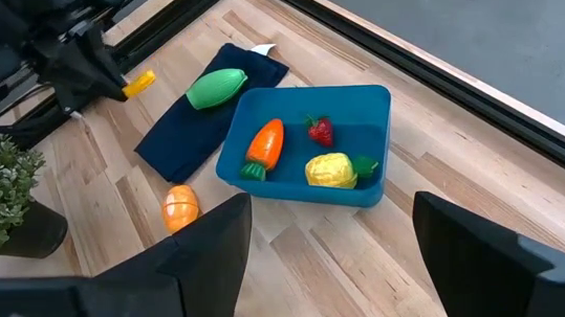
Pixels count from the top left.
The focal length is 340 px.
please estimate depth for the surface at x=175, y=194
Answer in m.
0.441
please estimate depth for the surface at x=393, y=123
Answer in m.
0.411
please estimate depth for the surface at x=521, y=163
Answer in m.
0.336
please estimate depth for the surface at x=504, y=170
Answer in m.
0.340
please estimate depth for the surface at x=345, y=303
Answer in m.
0.337
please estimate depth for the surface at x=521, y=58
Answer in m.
1.318
